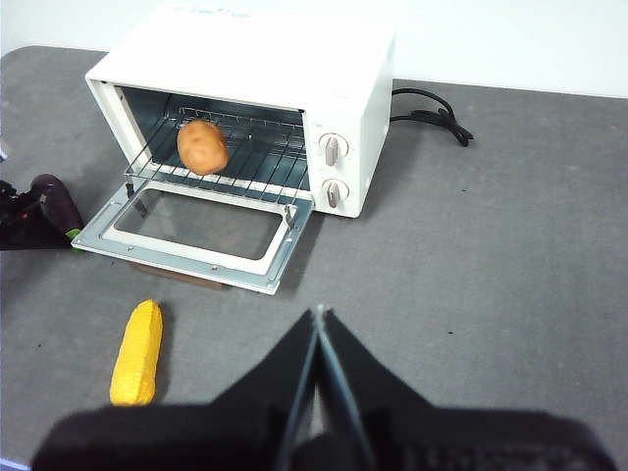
- Between saying the potato is on the photo's right and saying it is on the photo's left, which is accurate, the first or the second?
- the second
- If the potato were pushed directly away from the centre of the photo, which way would it move in the image, left or right?
- left
- To shove the yellow corn cob toward the middle of the image, which side of it do you press on, left or right?
- left
- Which half of the photo should I crop off to keep the yellow corn cob, right or left?
- right
